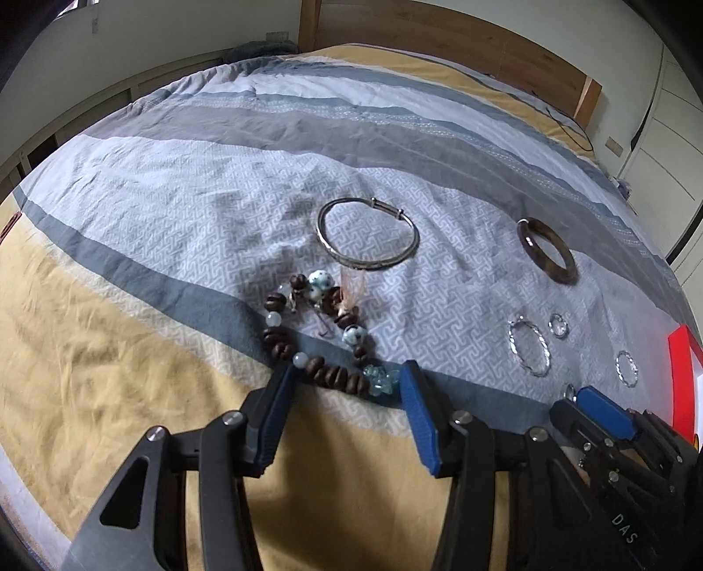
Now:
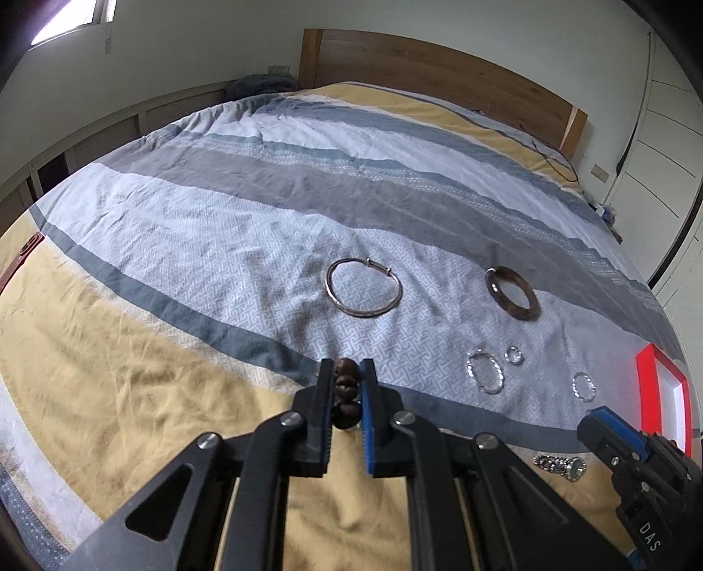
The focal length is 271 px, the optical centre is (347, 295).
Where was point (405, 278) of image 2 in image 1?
[421, 222]
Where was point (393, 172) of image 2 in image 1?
[401, 118]
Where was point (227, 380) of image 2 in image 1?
[176, 359]
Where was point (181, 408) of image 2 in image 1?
[120, 398]
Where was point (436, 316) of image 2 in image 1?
[465, 270]
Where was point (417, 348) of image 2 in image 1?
[443, 313]
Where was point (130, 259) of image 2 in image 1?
[92, 220]
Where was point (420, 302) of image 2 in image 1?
[443, 251]
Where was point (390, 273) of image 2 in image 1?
[402, 216]
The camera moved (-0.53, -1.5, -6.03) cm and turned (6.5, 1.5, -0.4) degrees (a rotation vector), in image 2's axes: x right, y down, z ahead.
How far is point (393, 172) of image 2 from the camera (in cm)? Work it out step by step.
In image 1: (401, 118)
Lens distortion: too large to triangulate
Estimated depth ≈ 43.8 cm
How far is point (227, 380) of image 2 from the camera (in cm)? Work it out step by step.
In image 1: (176, 359)
Lens distortion: too large to triangulate
Estimated depth ≈ 16.3 cm
